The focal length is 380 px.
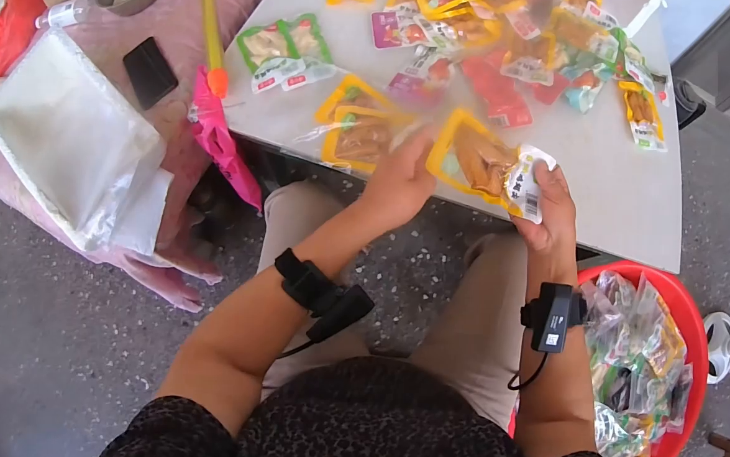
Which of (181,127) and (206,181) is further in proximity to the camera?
(206,181)

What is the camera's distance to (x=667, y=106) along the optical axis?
0.530 m

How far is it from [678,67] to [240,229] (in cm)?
140.9

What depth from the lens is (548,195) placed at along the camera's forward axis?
1.213 ft

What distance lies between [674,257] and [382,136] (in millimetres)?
506

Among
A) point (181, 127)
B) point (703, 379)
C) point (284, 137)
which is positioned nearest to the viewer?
point (284, 137)

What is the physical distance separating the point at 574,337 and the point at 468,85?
0.374 meters

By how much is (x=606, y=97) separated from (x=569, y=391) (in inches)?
18.65

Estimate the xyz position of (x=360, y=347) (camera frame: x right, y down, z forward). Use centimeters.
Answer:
(-1.0, 17.3, 53.6)

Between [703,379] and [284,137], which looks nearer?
[284,137]

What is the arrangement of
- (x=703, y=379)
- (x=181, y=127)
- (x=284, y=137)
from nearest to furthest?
(x=284, y=137) → (x=181, y=127) → (x=703, y=379)

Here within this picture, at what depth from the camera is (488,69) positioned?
0.518 m

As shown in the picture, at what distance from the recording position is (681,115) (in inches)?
34.92

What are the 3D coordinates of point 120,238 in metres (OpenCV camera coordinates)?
(-0.380, 0.025, 0.499)

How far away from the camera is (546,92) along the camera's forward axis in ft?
1.657

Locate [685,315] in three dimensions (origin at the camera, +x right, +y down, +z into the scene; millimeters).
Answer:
(838, 265, 728)

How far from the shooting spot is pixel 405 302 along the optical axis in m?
0.904

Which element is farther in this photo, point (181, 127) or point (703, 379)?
point (703, 379)

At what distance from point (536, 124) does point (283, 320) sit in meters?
0.430

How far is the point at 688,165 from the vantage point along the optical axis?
1002 mm

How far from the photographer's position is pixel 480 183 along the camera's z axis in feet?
1.224

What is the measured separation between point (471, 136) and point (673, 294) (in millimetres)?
821

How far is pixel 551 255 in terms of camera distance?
0.371 metres
